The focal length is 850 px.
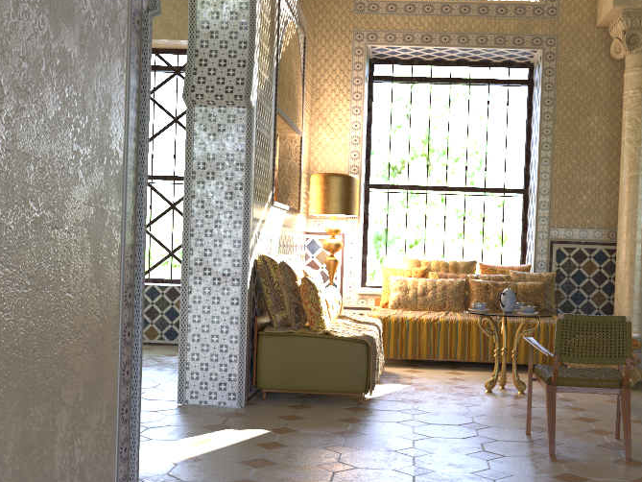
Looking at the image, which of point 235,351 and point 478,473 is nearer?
point 478,473

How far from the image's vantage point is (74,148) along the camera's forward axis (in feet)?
14.4

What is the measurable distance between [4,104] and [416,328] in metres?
9.24

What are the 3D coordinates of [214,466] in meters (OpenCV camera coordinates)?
(-0.81, 1.71, 6.46)

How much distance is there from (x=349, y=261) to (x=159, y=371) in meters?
3.85

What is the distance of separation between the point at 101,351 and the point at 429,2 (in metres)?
10.3

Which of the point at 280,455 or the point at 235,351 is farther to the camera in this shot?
the point at 235,351

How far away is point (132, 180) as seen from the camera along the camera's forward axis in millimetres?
5257

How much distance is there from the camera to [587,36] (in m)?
13.4

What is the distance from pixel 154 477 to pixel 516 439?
335 centimetres

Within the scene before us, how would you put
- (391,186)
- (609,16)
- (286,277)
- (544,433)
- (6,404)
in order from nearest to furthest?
(6,404)
(544,433)
(286,277)
(609,16)
(391,186)

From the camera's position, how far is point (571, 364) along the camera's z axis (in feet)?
36.6

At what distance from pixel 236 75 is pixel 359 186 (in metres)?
5.23

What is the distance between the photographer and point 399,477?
6.24m

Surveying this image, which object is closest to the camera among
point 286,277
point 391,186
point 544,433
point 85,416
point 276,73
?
point 85,416

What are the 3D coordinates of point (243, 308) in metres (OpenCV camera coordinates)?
(-0.80, 0.70, 8.82)

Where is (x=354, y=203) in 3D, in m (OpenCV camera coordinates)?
(0.51, -0.57, 12.79)

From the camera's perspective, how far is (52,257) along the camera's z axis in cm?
415

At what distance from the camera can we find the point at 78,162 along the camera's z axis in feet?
14.5

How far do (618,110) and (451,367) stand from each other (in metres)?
4.90

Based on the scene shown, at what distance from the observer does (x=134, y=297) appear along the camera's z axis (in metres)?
5.37

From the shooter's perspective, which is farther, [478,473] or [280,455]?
[280,455]

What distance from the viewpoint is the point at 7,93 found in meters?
3.66
